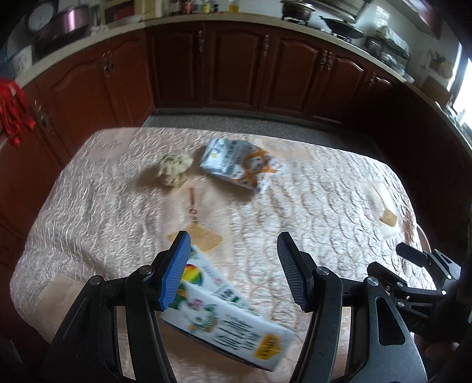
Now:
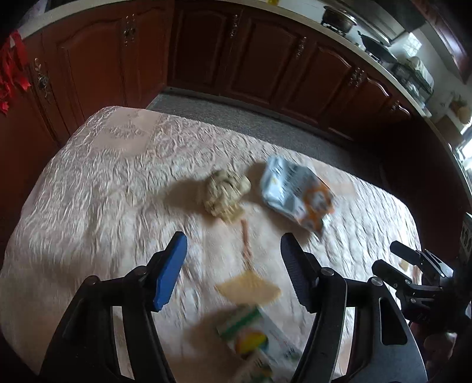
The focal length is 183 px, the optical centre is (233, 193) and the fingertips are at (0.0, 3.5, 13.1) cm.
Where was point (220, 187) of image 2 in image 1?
[165, 163]
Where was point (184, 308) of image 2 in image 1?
[144, 251]
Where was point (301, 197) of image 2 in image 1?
[241, 164]
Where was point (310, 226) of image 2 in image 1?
[246, 183]
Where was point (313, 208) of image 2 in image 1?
[251, 170]
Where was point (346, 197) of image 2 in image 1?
[298, 160]
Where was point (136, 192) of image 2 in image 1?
[118, 181]
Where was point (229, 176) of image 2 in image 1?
[174, 156]
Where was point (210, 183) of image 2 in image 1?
[160, 163]
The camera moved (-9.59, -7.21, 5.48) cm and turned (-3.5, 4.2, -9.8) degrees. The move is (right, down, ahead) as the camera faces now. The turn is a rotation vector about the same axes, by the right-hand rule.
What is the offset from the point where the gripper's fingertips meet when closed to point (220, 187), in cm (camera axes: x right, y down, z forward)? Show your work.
Match in image 1: (165, 163)
Lens distortion: too large to triangulate
Depth ≈ 19.2 cm
Right of the camera = (x − centre x) × depth ÷ focal length = (220 − 233) × 19.2 ÷ 183 = -1.4 cm
Down from the camera = (y − centre y) × depth ÷ focal length = (187 − 193) × 19.2 ÷ 183 = -0.6 cm
From the fingertips = (right, down, depth) − fingertips = (-1.4, -0.6, 19.2) − (0.0, 3.5, 13.1) = (-1.4, -4.1, 6.1) cm
Between the fingers? no
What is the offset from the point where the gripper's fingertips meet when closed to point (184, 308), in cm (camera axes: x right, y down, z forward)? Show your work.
Match in image 1: (144, 251)
Lens distortion: too large to triangulate
Depth ≈ 15.4 cm
Right of the camera ≈ -5.0 cm
Down from the camera ≈ 11.7 cm
From the fingertips = (right, down, depth) − fingertips = (-5.0, 11.7, 15.4) − (0.0, 3.5, 13.1) = (-5.0, 8.2, 2.3) cm
Between the fingers? no
